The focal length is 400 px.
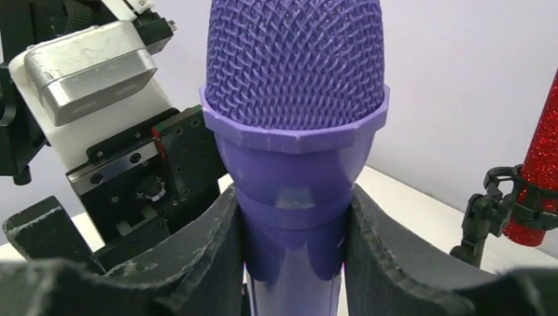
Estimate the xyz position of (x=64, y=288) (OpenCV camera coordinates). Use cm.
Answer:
(-1.8, 1.1, 3.5)

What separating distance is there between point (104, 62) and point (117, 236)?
9.0 centimetres

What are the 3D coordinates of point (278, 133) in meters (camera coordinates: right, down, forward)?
(0.000, -0.006, 0.090)

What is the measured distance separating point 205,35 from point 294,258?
0.75 m

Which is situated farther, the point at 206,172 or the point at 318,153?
the point at 206,172

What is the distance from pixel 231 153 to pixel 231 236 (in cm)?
2.0

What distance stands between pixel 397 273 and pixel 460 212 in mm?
619

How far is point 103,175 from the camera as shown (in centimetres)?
19.5

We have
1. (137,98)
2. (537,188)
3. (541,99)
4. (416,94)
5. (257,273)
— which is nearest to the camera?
(257,273)

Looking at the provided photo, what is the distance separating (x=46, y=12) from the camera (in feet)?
0.73

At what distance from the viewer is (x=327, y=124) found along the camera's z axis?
0.09 meters

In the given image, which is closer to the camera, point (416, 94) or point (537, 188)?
point (537, 188)

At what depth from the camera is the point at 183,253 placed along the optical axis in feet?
0.28

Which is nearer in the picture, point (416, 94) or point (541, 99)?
point (541, 99)

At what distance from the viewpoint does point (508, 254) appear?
1.777ft

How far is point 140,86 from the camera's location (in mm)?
181

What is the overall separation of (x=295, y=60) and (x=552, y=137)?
13.35 inches

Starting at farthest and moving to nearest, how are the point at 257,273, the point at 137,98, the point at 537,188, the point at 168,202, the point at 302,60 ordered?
the point at 537,188 → the point at 168,202 → the point at 137,98 → the point at 257,273 → the point at 302,60

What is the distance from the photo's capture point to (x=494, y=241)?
0.56 m

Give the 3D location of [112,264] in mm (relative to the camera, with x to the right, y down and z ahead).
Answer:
(-81, 51, 200)

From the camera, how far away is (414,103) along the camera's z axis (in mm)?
662

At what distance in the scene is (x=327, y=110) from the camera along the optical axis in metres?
0.09

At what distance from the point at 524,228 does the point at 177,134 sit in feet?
1.09
